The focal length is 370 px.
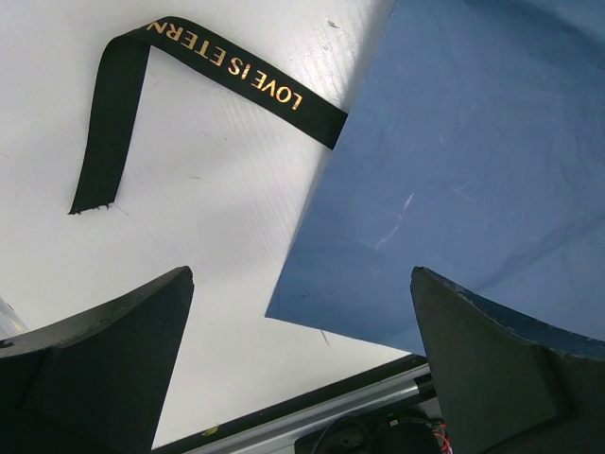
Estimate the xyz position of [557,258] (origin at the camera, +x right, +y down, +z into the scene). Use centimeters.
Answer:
(19.7, 2.9, 29.9)

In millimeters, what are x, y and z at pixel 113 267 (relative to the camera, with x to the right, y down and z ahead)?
(-152, 32, 269)

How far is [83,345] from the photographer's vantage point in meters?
0.07

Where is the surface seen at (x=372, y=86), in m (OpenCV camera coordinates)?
(0.036, -0.086, 0.230)

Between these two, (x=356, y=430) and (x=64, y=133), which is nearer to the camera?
(x=64, y=133)

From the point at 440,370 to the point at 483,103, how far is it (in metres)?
0.19

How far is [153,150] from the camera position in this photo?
24.0cm

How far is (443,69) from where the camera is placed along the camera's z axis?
231mm

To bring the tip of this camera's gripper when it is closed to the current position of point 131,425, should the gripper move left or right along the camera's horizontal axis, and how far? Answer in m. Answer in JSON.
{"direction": "left", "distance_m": 0.047}

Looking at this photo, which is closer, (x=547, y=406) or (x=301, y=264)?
(x=547, y=406)

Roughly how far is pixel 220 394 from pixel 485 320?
30.1cm

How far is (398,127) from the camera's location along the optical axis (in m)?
0.24

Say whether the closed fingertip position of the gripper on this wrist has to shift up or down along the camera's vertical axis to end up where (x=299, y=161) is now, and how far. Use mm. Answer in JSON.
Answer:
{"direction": "up", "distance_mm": 61}

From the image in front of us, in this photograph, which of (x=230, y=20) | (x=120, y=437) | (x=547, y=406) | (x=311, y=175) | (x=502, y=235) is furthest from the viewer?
(x=502, y=235)

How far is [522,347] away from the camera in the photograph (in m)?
0.07

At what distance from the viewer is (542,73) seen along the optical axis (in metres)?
0.24

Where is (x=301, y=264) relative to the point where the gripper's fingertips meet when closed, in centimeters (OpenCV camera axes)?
(-0.9, 1.3, 13.2)

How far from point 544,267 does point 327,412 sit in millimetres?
233

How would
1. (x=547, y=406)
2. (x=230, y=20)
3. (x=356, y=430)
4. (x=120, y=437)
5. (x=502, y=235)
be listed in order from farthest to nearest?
(x=356, y=430)
(x=502, y=235)
(x=230, y=20)
(x=120, y=437)
(x=547, y=406)

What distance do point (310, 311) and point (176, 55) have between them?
0.21 metres

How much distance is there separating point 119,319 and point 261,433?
317mm

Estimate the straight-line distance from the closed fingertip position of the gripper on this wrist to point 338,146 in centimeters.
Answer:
11.9

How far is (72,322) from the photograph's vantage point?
8.4 centimetres

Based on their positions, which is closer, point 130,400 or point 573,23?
point 130,400

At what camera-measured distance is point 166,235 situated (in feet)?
0.86

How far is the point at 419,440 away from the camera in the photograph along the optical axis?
32.8 cm
